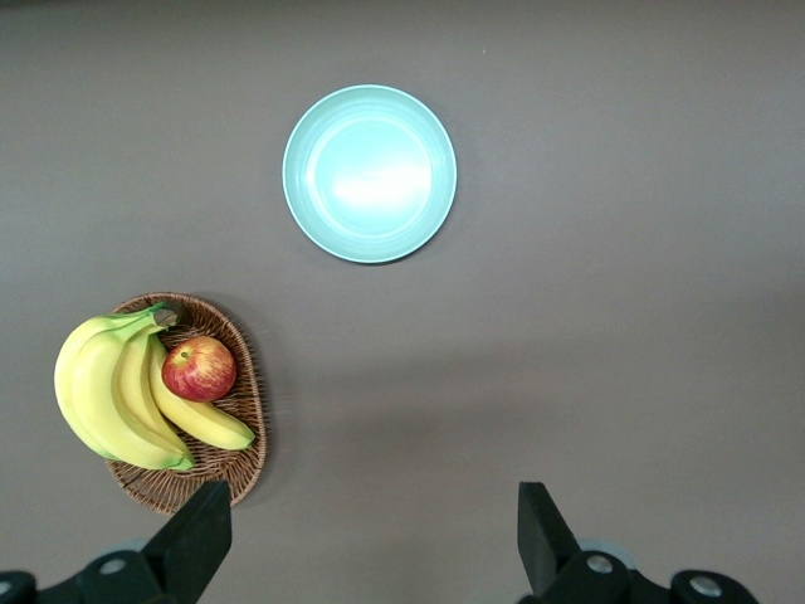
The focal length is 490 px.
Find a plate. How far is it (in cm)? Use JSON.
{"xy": [370, 157], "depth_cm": 56.7}
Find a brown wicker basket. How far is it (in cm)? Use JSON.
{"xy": [164, 491], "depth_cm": 60.1}
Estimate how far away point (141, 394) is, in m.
0.531
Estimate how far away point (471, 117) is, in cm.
56.5
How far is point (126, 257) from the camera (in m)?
0.595
